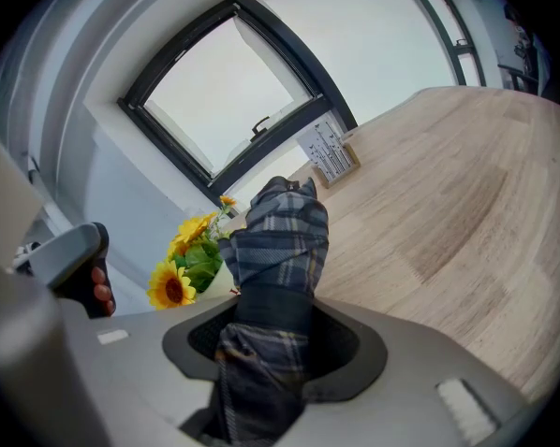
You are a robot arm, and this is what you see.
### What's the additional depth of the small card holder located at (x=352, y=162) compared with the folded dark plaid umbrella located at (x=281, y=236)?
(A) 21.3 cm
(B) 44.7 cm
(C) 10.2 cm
A

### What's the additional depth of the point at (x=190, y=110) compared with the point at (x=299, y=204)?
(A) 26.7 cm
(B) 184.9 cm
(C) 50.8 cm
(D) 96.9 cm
C

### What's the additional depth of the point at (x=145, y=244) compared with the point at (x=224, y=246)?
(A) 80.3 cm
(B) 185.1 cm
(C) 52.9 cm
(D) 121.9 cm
C

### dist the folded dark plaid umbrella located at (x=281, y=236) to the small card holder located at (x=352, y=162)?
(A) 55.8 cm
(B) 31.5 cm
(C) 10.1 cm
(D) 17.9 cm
B

